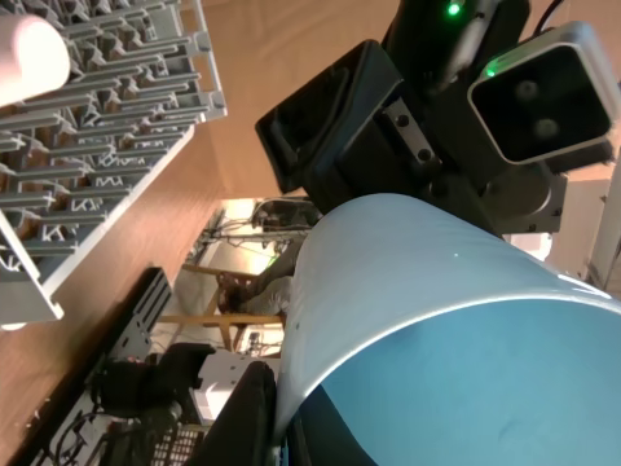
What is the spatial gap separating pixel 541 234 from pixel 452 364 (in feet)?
0.626

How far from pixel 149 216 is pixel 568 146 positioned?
1.971 ft

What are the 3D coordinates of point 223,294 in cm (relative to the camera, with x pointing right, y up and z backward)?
(-48.2, -33.6, -227.2)

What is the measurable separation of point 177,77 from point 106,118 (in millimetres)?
178

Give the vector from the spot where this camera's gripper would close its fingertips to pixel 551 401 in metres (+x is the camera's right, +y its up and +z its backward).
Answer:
(0.068, -0.007, -0.012)

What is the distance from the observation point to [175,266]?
735 mm

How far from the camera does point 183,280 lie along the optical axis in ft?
8.005

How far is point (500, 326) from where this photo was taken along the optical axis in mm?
118

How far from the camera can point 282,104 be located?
7.39 inches

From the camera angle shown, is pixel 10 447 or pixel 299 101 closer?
pixel 299 101

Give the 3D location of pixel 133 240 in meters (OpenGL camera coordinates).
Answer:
(-0.267, -0.011, -0.612)

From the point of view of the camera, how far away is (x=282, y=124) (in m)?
0.184

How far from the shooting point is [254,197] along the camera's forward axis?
98.3 centimetres

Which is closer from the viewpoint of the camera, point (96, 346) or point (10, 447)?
point (10, 447)

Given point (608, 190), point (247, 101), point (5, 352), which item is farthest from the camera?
point (608, 190)

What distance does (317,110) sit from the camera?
181mm

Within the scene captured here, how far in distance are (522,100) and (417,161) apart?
5.1 centimetres

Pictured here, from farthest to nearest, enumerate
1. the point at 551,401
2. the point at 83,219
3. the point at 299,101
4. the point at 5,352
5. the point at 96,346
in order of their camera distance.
the point at 96,346 > the point at 83,219 > the point at 5,352 > the point at 299,101 > the point at 551,401

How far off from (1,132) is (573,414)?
1.526ft

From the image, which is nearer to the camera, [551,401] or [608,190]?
[551,401]

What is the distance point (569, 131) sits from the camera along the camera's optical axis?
0.177 metres

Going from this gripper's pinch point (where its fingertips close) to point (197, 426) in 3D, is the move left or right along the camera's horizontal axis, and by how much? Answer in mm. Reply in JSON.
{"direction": "left", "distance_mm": 115}

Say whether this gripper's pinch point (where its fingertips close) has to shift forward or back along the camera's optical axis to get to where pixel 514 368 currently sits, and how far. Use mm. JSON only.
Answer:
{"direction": "forward", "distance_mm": 20}

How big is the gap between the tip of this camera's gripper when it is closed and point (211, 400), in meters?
0.381

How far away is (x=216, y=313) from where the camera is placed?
2.207 meters

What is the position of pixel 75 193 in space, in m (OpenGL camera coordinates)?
(-0.274, 0.046, -0.467)

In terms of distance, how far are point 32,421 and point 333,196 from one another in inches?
17.24
